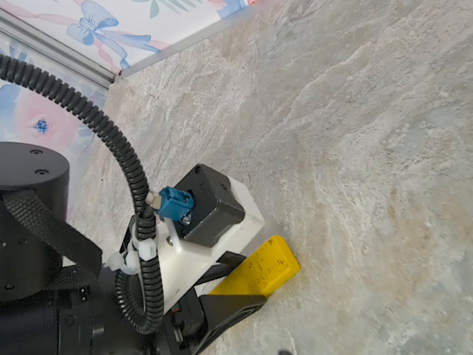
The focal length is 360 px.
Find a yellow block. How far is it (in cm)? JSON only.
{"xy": [271, 266], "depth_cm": 28.5}
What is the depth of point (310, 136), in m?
0.317
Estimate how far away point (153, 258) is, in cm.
18.4
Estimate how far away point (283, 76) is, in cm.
36.8
